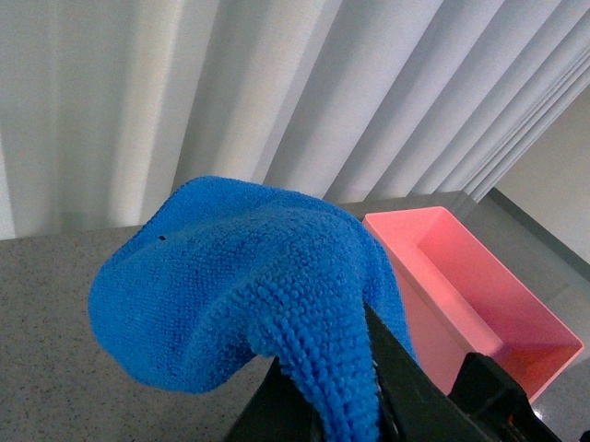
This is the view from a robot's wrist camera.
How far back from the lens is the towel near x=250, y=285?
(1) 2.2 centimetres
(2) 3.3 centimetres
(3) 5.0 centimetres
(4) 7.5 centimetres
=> (4) 7.5 centimetres
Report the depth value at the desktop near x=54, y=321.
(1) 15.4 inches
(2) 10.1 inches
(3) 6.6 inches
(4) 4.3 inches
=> (1) 15.4 inches
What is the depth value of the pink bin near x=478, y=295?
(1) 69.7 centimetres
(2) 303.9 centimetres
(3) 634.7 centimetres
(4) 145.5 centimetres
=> (1) 69.7 centimetres
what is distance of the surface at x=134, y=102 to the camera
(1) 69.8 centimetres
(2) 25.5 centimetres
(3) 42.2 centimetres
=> (3) 42.2 centimetres
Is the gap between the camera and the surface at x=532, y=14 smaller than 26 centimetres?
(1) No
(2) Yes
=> (1) No
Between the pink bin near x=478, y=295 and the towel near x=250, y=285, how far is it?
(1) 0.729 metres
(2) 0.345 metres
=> (1) 0.729 metres
